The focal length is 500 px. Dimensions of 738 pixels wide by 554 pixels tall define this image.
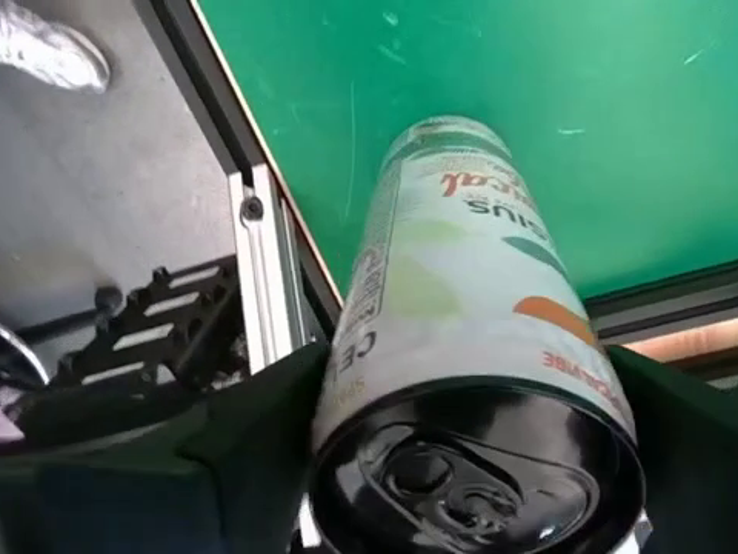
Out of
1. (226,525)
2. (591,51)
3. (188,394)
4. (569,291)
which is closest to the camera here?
(226,525)

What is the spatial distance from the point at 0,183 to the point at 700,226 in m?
1.47

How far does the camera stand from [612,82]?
0.17 metres

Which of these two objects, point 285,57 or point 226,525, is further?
point 285,57

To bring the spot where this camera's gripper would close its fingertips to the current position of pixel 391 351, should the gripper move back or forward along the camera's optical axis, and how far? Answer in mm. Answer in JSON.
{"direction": "back", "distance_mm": 29}

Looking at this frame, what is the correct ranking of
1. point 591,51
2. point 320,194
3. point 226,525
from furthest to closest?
point 320,194 > point 591,51 > point 226,525

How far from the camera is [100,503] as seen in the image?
0.147ft

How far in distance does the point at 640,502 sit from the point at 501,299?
38mm

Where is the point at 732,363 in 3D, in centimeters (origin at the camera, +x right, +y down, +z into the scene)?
(17.0, 4.1, 21.5)

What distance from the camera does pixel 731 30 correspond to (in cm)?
16.1

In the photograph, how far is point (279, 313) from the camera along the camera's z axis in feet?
0.64

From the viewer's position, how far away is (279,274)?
19.7cm

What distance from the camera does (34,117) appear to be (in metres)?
1.16

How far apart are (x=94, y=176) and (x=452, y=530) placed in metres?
1.32

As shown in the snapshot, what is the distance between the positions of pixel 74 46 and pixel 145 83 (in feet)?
0.44

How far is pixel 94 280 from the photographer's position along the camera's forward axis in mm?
1335

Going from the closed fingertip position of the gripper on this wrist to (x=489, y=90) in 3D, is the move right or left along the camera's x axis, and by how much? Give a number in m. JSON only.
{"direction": "right", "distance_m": 0.023}

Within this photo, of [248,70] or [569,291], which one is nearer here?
[569,291]

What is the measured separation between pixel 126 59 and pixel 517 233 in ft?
3.90

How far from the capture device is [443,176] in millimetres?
127

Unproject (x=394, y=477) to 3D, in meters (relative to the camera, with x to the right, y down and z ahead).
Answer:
(0.004, 0.031, 0.077)

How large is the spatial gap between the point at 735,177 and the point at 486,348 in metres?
0.18

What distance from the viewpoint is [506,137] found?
0.19 m

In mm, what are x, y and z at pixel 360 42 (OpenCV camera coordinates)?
(-3, -84, 179)

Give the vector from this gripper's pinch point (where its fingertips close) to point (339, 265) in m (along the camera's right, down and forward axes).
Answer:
(-0.034, -0.024, 0.114)

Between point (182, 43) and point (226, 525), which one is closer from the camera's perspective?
point (226, 525)

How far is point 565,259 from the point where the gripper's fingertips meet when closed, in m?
0.12
